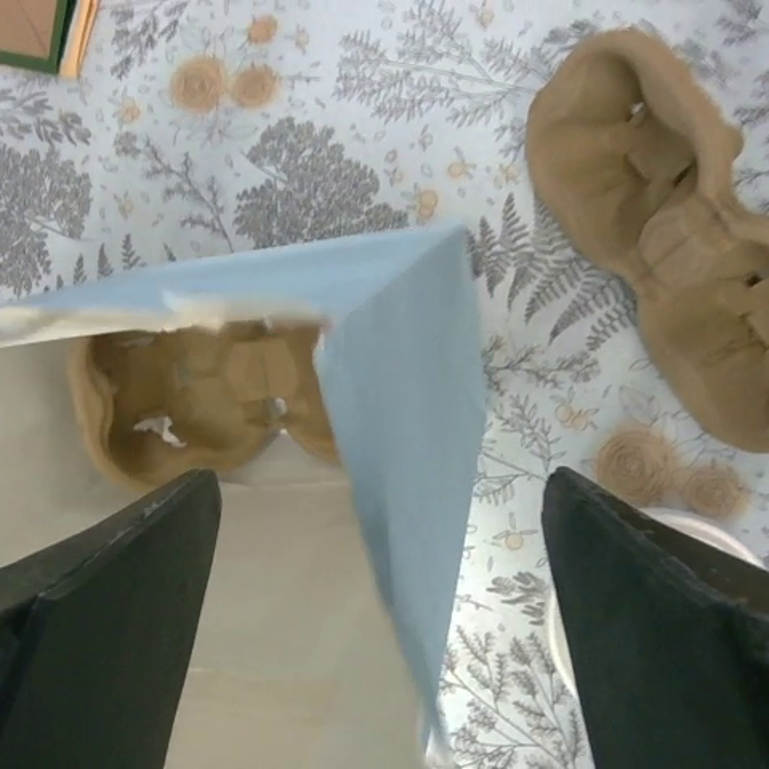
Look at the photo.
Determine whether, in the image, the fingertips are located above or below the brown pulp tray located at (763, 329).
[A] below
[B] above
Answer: A
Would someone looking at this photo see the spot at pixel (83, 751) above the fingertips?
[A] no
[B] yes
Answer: A
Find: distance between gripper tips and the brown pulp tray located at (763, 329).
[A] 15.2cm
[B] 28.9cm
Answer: B
